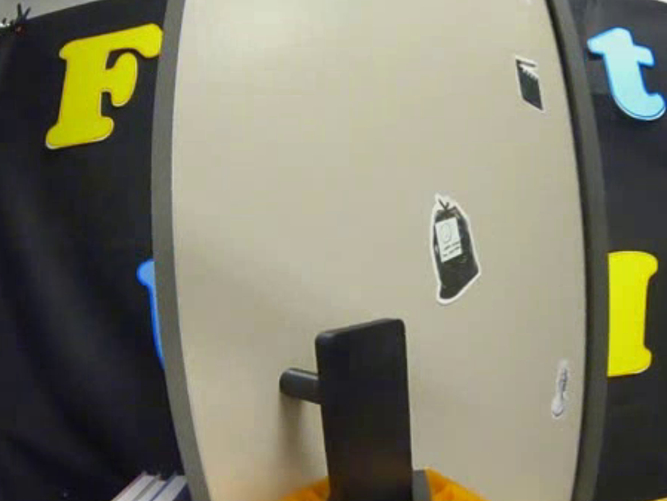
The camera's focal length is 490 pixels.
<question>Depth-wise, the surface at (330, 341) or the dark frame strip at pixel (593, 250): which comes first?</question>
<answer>Should be the surface at (330, 341).</answer>
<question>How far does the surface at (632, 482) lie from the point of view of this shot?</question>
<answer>Depth: 89.9 centimeters.</answer>
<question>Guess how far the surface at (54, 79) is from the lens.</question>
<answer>Maybe 82.5 centimeters.</answer>
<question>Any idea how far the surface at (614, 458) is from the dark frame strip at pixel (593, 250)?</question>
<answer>The distance is about 91.7 centimeters.</answer>
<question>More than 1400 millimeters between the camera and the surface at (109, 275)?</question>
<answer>no</answer>
